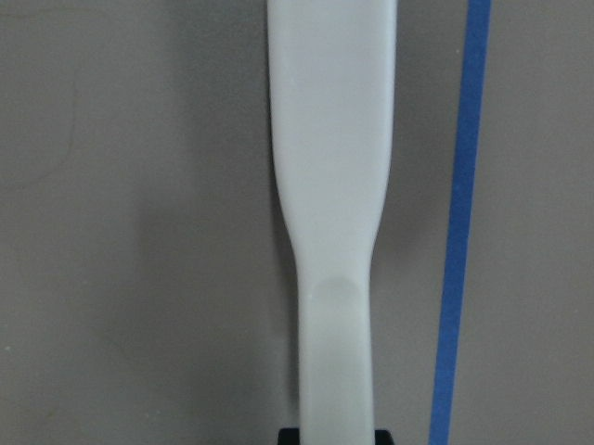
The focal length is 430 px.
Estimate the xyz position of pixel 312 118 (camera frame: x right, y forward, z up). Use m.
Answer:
(0.004, 0.135, 0.032)

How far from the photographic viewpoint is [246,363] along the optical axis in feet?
0.665

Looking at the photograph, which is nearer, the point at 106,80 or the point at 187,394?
the point at 106,80

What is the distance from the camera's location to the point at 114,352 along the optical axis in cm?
19.9

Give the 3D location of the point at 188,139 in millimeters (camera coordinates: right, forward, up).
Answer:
(-47, 184, 35)

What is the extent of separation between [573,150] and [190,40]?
0.175m

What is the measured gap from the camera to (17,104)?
0.584 ft

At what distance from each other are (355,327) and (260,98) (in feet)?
0.337

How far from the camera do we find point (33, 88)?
17.7cm

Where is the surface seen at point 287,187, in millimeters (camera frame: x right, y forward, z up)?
(-4, 139, 11)

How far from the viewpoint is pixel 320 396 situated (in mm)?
139

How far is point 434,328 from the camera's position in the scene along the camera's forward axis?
0.205 metres

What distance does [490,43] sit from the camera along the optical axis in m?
0.184

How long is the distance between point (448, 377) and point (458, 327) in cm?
2.6

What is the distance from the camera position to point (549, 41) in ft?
0.608

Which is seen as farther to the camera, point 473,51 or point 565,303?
point 565,303

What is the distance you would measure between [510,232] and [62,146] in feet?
0.665

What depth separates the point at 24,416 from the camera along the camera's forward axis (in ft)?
0.661

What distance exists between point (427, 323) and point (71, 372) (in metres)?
0.168

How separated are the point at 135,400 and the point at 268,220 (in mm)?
107
